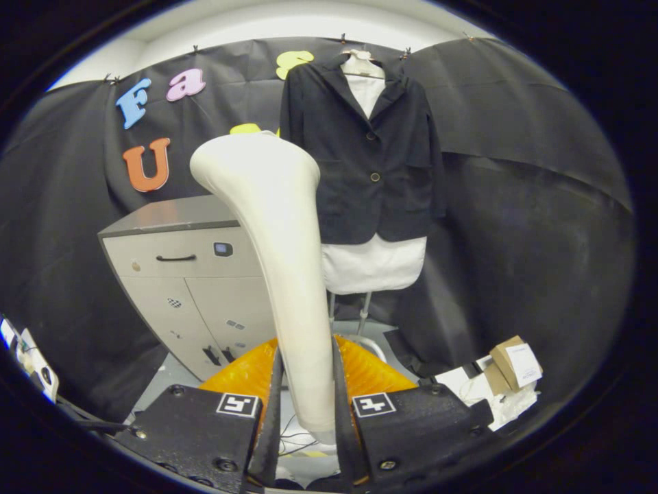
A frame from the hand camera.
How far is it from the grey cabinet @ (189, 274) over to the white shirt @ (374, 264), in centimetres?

50.1cm

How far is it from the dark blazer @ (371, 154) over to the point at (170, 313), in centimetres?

78.2cm

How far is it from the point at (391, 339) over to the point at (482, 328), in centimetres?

60.0cm

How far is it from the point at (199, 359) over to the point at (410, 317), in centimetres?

114.7cm

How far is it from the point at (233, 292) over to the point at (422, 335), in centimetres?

108.0cm

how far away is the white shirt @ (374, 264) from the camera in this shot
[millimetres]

623mm

